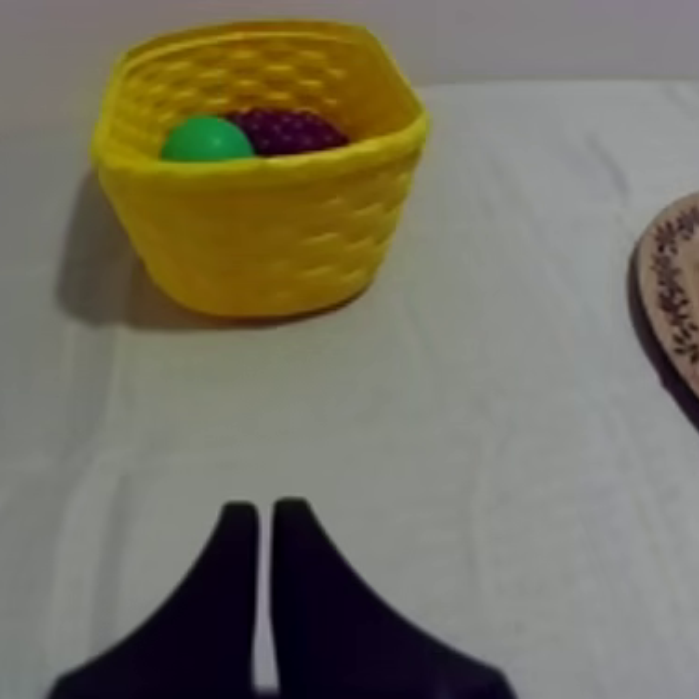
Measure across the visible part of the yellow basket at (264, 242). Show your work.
Real size: about 17.3 cm
Edges: (95, 170), (415, 170)
Size in the image = 415 - 95 = 320 px
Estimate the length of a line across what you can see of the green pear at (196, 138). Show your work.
Real size: about 5.4 cm
Edges: (166, 138), (246, 138)
Size in the image = 246 - 166 = 80 px
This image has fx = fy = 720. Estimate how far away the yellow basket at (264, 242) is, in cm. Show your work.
Distance = focal length * real size / size in the image = 720 * 17.3 / 320 = 38.9 cm
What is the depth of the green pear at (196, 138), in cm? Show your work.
Distance = focal length * real size / size in the image = 720 * 5.4 / 80 = 48.6 cm
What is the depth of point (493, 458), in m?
0.34
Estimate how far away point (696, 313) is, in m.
0.38
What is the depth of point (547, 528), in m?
0.30
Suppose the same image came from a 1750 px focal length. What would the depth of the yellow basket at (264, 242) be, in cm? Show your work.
Distance = focal length * real size / size in the image = 1750 * 17.3 / 320 = 94.6 cm
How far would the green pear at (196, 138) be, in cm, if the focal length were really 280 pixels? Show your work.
Distance = focal length * real size / size in the image = 280 * 5.4 / 80 = 18.9 cm
